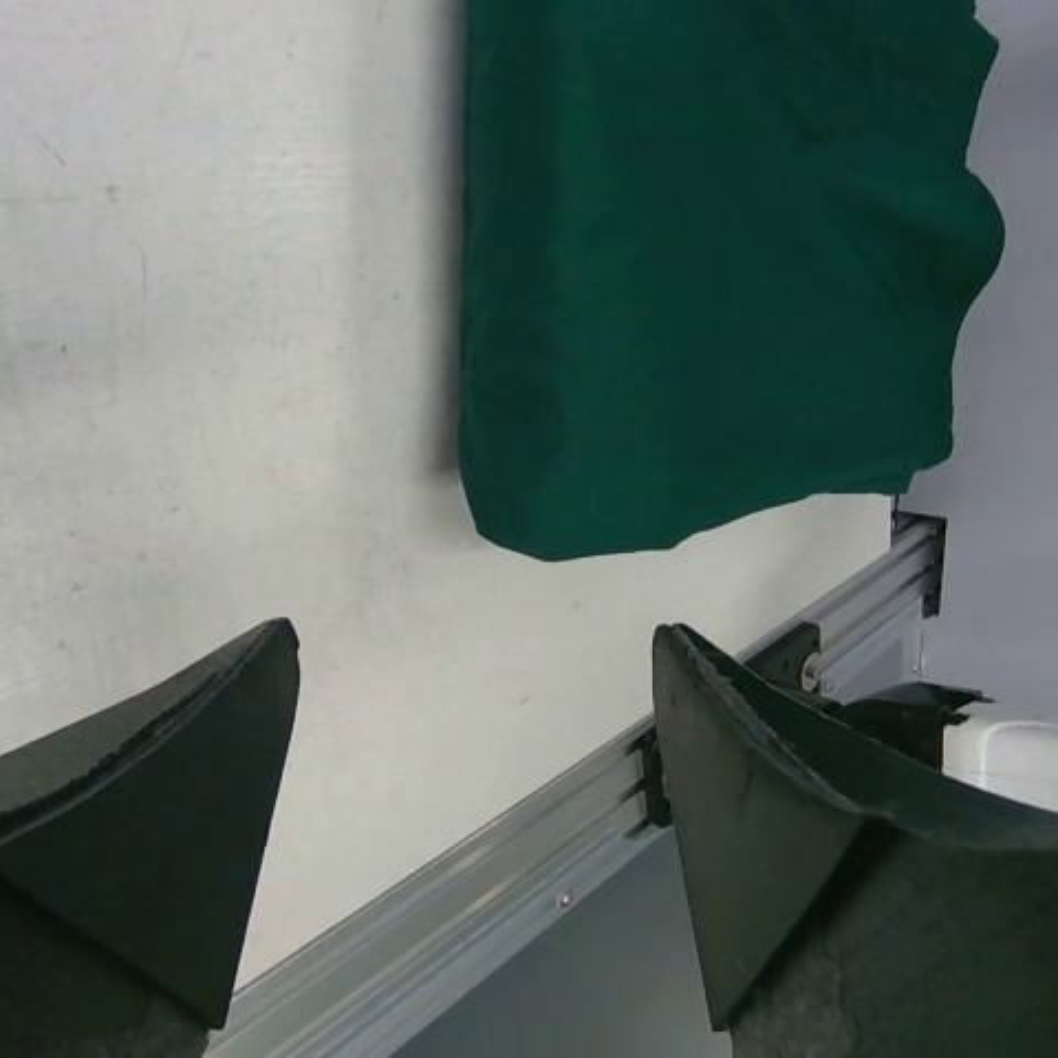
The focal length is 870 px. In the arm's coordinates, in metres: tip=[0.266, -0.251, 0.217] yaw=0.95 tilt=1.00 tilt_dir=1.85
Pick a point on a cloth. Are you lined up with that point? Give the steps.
Cloth: pixel (735, 241)
Spot straight below the gripper: (97, 517)
Gap right in the image ~ 0.263 m
Gap up in the image ~ 0.112 m
Image right, in the arm's axes = (cos(yaw), sin(yaw)) = (cos(0.95), sin(0.95)) = (0.582, 0.813)
Image up, in the arm's axes = (-sin(yaw), cos(yaw)) = (-0.813, 0.582)
Move = gap right * image right + gap up * image up = 0.263 * (0.582, 0.813) + 0.112 * (-0.813, 0.582) = (0.062, 0.279) m
New position = tip + move = (0.266, -0.251) + (0.062, 0.279) = (0.328, 0.028) m
Length of the move = sqrt(0.062**2 + 0.279**2) = 0.286 m
Lined up (within 0.02 m)? 0.286 >= 0.02, so no
